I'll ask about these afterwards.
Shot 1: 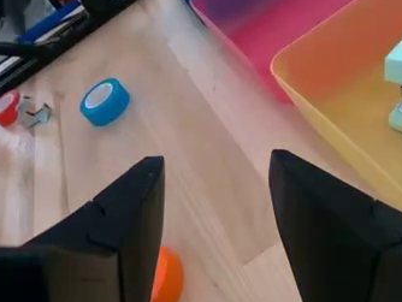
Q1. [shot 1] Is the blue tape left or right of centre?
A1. left

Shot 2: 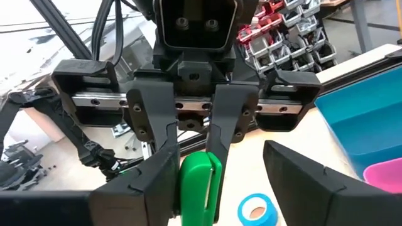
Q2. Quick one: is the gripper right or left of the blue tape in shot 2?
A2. left

